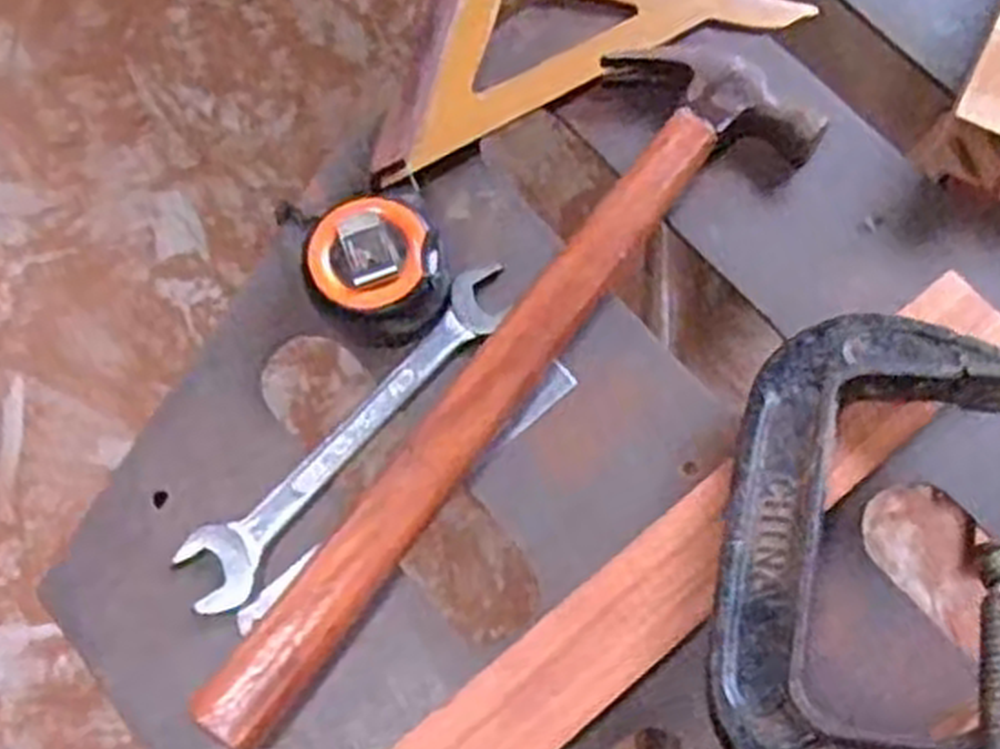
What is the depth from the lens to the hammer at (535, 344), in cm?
43.6
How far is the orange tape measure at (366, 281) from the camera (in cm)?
45.2
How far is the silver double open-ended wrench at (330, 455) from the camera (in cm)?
44.4
